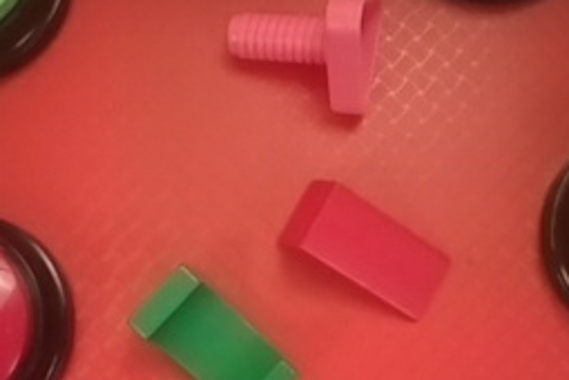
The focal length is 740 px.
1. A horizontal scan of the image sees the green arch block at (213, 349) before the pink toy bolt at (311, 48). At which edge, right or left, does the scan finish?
right
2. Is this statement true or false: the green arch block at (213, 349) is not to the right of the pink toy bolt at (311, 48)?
true
